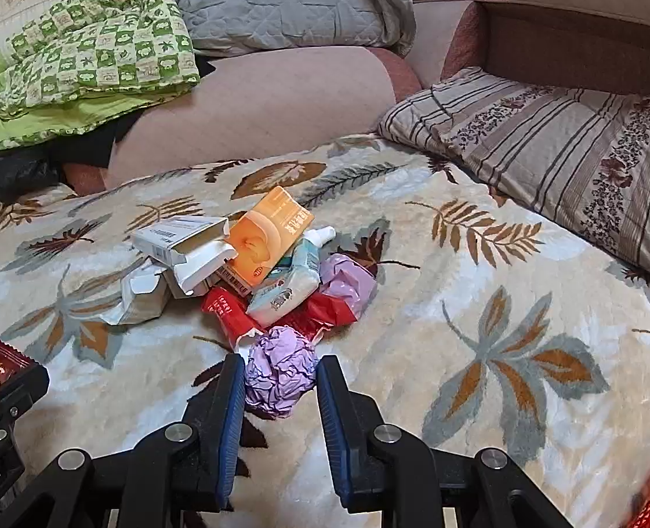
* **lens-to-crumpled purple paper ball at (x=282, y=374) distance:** 127 millimetres.
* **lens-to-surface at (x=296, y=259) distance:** 250 millimetres.
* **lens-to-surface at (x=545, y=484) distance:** 144 millimetres.
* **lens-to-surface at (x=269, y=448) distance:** 175 millimetres.
